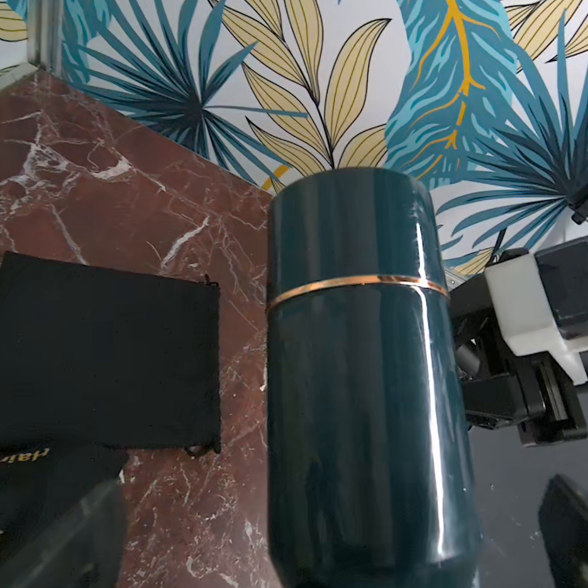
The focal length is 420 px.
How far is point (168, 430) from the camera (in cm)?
46.3
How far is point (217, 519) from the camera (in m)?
0.439
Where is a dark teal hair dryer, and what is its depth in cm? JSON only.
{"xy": [374, 524], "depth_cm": 10.3}
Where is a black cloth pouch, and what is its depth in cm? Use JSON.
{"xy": [93, 348], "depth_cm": 47.6}
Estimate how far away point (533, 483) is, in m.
0.664
